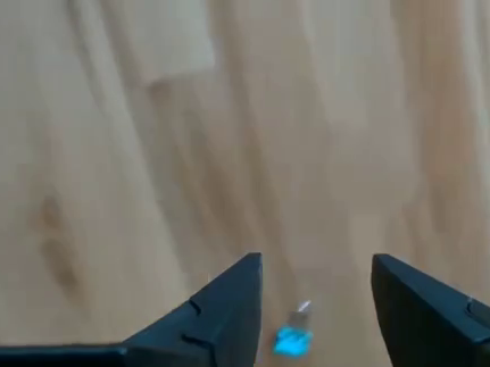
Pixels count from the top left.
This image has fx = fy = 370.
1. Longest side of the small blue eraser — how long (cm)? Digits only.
3.0
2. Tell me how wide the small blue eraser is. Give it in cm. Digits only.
1.6
